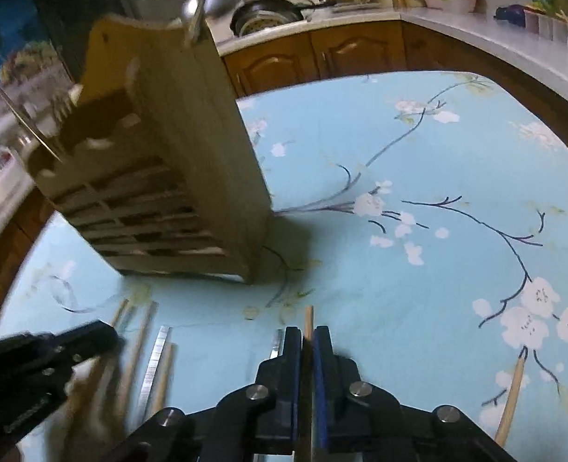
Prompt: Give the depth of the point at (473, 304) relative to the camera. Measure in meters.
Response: 0.119

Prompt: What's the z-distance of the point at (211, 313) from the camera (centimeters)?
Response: 16.5

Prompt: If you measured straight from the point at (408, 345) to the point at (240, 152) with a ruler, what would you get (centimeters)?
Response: 13.6

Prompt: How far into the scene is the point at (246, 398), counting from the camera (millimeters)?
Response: 71

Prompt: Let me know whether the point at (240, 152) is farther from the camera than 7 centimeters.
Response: yes

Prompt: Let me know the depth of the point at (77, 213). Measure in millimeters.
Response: 165

